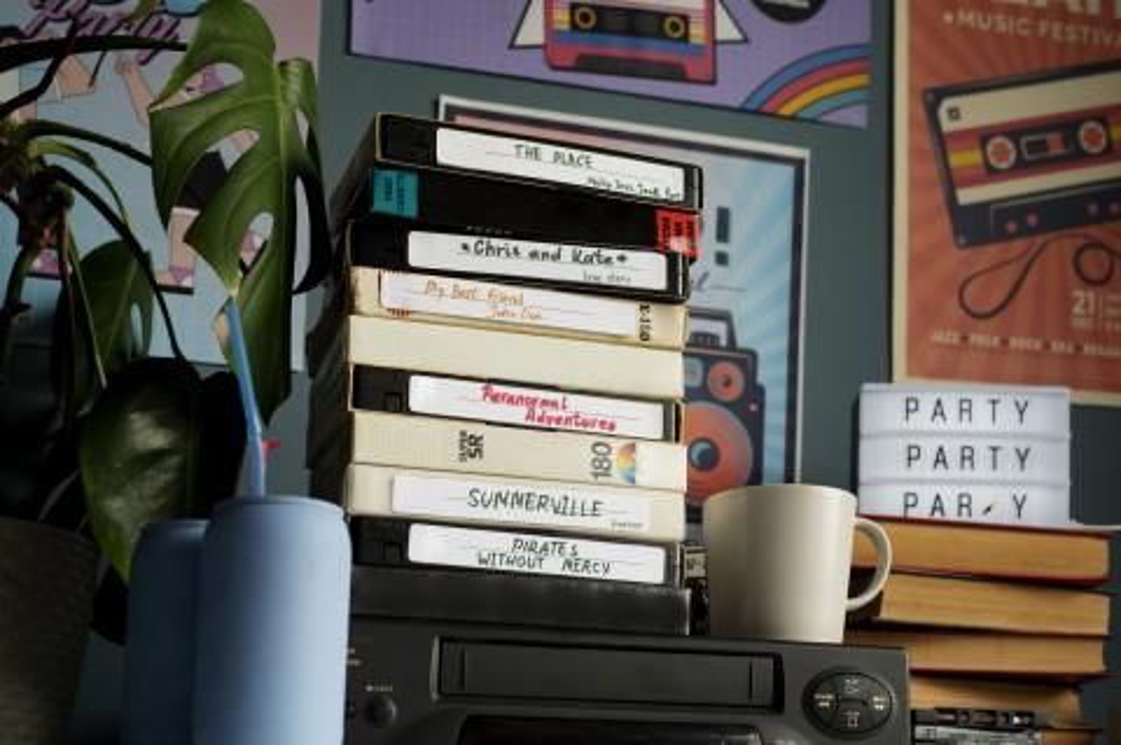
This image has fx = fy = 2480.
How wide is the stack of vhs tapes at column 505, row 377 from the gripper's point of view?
0.19 metres.
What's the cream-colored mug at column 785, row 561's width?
0.10 metres.
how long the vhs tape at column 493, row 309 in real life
0.19 metres.
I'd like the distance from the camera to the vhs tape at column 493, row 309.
1.32 metres.
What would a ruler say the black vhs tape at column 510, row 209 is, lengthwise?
0.19 metres.
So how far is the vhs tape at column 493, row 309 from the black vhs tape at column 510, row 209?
0.06 metres.
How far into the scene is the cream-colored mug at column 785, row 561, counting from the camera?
1.35 metres.
